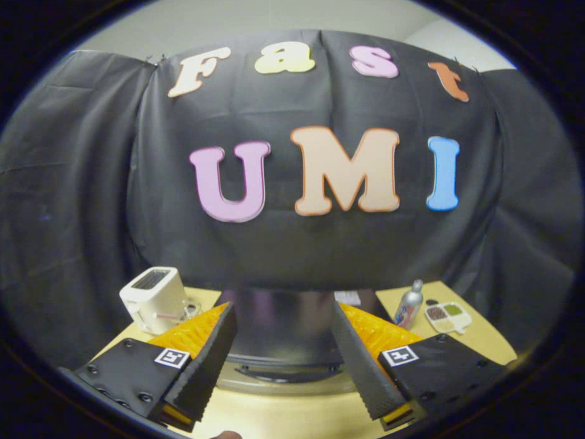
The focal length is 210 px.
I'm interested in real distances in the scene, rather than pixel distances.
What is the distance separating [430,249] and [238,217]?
0.726m

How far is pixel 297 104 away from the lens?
0.583 meters

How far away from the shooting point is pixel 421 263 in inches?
26.27

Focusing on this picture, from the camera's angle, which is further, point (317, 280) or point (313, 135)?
point (317, 280)

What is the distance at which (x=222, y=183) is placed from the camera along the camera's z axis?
0.664 metres

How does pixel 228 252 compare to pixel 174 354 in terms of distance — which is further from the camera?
pixel 228 252

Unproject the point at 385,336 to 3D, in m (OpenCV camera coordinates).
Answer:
(0.051, 0.072, 0.085)

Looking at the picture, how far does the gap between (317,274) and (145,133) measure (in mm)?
971

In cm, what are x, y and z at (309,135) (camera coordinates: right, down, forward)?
(5.5, -30.2, 59.3)

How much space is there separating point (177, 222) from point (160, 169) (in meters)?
0.253

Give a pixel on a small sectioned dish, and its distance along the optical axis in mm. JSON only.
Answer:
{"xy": [449, 317], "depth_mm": 408}

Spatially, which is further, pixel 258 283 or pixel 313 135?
pixel 258 283

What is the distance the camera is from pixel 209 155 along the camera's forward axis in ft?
2.116

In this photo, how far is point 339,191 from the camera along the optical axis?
626 mm

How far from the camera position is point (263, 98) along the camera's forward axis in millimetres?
589

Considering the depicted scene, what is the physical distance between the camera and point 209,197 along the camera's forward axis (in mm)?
676

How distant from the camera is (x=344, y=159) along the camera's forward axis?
0.602 meters

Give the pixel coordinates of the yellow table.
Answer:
[284,418]

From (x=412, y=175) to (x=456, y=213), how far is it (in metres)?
0.269
